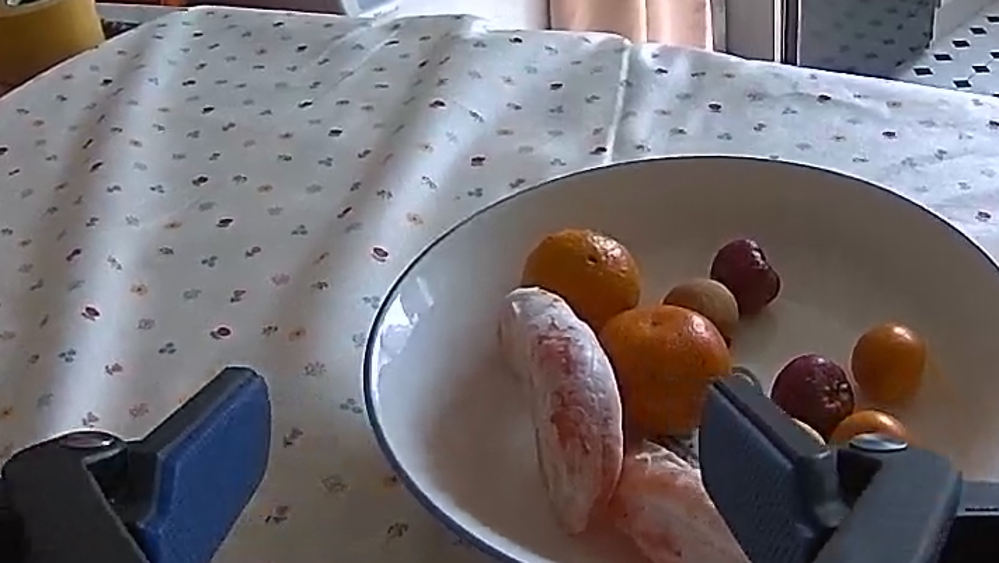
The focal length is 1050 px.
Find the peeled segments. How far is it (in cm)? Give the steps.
Pixel: (563, 407)
Opposite edges: (531, 416), (617, 391)
Size in pixels = √((617 − 531)² + (416 − 391)²) = 90 px
Physical size ≈ 2.5 cm
Depth = focal length × physical size ÷ size in pixels = 1050 × 2.5 ÷ 90 = 29.2 cm
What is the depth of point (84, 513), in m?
0.08
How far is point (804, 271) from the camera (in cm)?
36.5
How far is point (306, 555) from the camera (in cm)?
29.3
